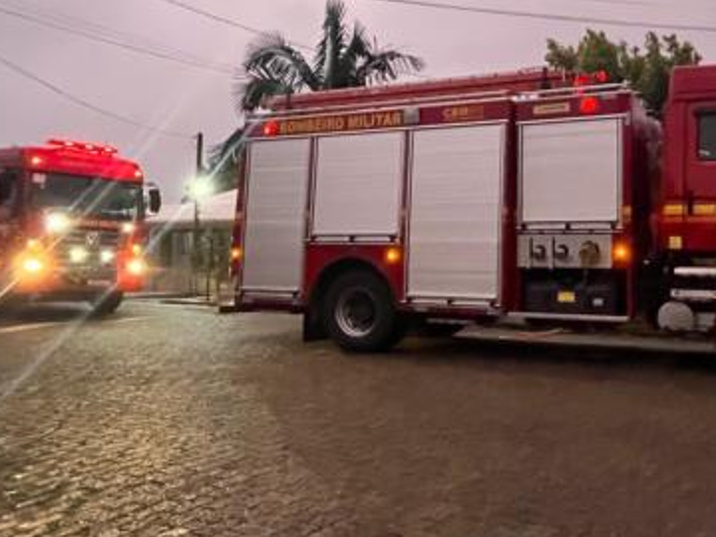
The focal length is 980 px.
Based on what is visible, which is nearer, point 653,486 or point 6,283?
point 653,486

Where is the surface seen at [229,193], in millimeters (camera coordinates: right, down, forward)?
(-3991, -2379, 30931)

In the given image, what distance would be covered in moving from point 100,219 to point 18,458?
12.1 meters

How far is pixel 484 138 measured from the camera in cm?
1120

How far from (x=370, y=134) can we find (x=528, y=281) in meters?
2.82

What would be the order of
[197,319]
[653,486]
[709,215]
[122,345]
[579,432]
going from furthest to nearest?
[197,319], [122,345], [709,215], [579,432], [653,486]

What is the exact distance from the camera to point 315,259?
499 inches

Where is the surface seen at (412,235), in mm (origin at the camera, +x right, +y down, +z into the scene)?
(663, -404, 11733)

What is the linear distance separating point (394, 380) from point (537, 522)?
4.94 meters

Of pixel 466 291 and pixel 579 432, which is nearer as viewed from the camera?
pixel 579 432

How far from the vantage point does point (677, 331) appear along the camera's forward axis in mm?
10031

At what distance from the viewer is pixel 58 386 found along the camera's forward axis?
9991 millimetres

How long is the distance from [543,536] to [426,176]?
7.09 metres

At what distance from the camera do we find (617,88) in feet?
34.4

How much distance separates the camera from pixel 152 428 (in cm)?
780

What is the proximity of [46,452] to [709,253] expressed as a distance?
6.47 m

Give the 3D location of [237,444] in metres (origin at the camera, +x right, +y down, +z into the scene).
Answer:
(-0.83, 1.22, 7.17)

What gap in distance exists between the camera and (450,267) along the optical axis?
11415mm

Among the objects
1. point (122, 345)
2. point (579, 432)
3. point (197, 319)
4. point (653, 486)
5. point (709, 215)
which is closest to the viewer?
point (653, 486)

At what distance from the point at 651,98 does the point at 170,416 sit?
1846 centimetres

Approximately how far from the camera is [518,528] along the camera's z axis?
5.13m

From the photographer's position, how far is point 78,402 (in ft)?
29.7

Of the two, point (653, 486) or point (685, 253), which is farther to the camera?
point (685, 253)
